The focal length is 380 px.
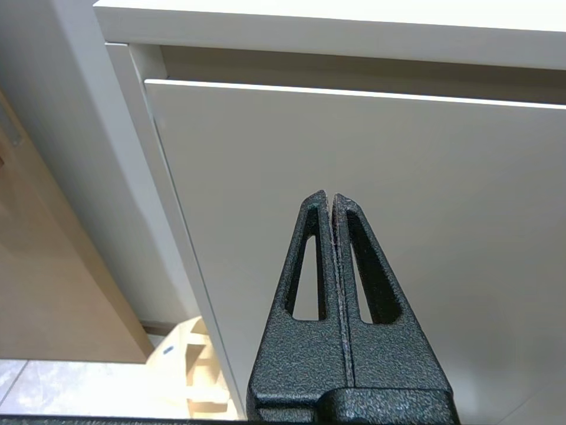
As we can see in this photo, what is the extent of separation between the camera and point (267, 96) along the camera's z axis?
0.217m

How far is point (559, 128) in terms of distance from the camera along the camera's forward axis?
201 millimetres

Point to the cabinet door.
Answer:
(452, 195)

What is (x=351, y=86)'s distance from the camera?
0.213 m

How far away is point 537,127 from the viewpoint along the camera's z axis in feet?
0.664

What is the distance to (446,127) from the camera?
21.0cm

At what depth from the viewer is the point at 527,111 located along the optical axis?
199 mm

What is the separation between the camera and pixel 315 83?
21.6cm

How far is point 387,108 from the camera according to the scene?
210 millimetres
